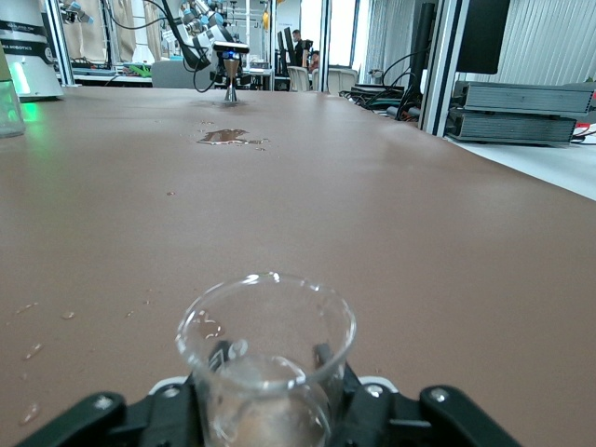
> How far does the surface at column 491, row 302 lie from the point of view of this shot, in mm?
about 222 mm
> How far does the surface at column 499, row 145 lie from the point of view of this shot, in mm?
about 769 mm
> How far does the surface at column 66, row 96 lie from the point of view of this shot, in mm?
about 1200 mm
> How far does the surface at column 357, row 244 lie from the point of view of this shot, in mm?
about 287 mm
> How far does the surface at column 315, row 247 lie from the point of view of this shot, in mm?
about 281 mm
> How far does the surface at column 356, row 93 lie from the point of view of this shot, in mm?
about 1530 mm
